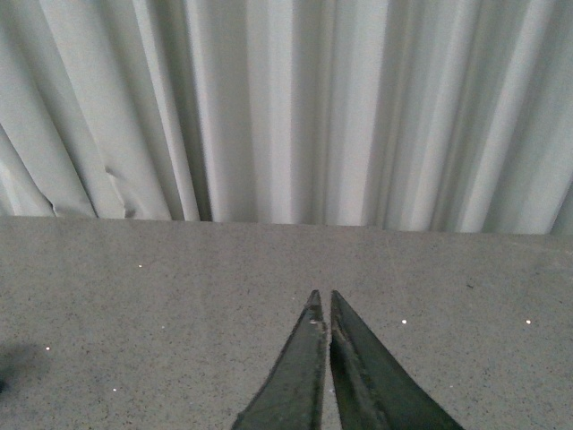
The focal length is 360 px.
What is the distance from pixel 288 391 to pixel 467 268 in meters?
0.58

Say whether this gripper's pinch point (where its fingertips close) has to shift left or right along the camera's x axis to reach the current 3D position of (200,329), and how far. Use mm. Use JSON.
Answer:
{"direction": "left", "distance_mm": 120}

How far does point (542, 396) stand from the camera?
14.83 inches

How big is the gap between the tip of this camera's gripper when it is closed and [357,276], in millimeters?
463

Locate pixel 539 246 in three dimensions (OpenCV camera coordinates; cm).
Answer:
(44.2, 4.8, 61.8)

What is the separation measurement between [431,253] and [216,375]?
0.40 meters

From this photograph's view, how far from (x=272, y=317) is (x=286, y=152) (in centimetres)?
29.1

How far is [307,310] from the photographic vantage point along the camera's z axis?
8.7 cm

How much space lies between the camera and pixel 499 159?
600mm

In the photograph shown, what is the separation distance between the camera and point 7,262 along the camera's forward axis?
0.58 metres

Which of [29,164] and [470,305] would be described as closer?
[470,305]

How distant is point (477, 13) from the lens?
1.647 feet

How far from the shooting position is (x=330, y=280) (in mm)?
540

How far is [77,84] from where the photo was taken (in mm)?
556

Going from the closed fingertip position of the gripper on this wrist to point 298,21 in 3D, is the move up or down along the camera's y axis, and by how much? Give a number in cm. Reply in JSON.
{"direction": "up", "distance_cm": 31.4}

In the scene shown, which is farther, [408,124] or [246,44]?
[408,124]

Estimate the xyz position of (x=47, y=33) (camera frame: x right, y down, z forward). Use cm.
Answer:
(-36.6, -28.4, 53.9)

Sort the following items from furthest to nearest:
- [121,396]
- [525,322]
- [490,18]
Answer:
[490,18] > [525,322] > [121,396]

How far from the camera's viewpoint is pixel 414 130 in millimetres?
616

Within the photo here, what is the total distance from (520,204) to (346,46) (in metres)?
0.44

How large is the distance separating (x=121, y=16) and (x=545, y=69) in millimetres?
659

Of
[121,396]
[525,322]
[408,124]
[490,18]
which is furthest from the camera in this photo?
[408,124]

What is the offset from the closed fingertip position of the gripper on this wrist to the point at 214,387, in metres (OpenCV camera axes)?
(-0.087, 0.162, 0.288)

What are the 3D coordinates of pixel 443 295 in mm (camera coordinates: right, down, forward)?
(226, 109, 512)

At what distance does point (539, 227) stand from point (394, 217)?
10.33 inches

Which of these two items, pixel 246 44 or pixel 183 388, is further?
pixel 246 44

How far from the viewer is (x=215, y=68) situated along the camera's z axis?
562 millimetres
